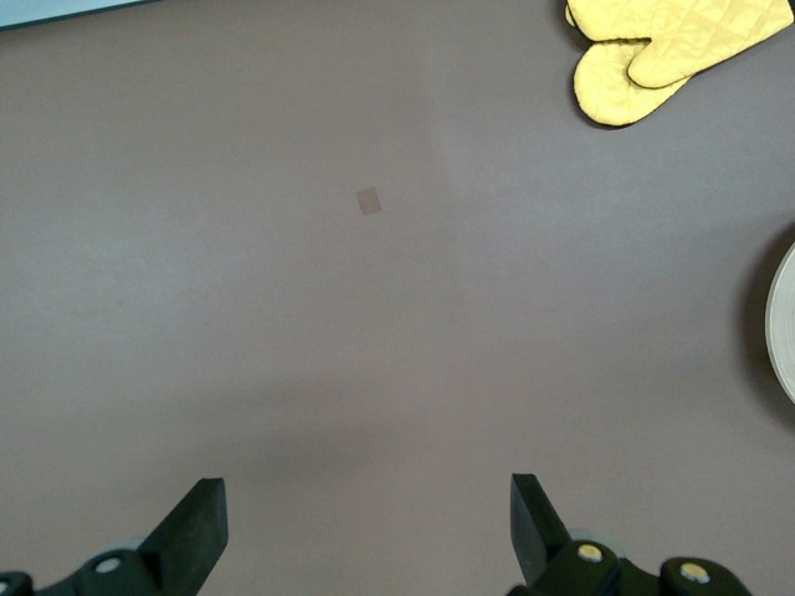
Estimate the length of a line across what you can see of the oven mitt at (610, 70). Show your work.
Physical size ≈ 10.0 cm
Endpoints: (589, 49), (651, 111)
Size in the image = √((651 - 589)² + (111 - 49)²) = 88 px
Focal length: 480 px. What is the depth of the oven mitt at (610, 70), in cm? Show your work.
Depth = focal length · physical size / size in the image = 480 · 10.0 / 88 = 54.5 cm
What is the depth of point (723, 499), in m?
0.576
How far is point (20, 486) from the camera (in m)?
0.622
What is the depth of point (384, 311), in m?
0.585
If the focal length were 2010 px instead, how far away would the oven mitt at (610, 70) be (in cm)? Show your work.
Depth = focal length · physical size / size in the image = 2010 · 10.0 / 88 = 228.4 cm
